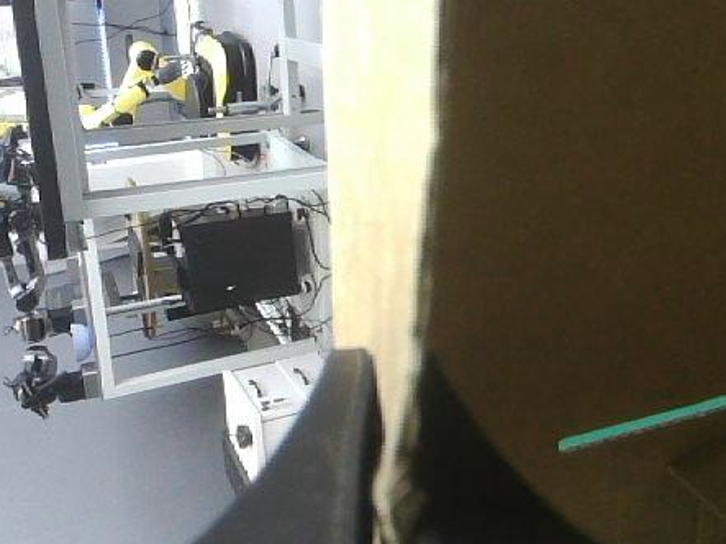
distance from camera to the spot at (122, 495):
2.59 m
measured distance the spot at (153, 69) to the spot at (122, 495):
1.95 m
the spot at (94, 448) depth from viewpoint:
2.79 m
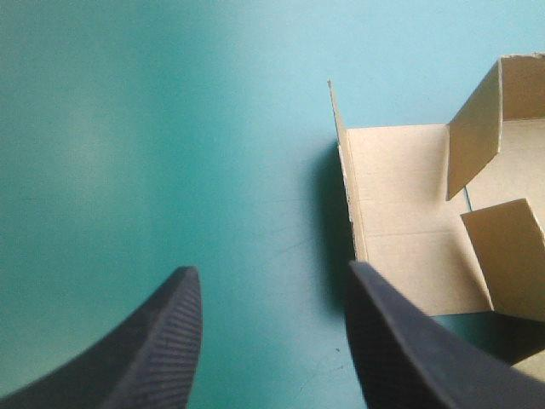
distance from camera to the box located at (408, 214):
0.38 m
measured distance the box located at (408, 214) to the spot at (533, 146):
0.14 m
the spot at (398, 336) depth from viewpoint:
0.08 m
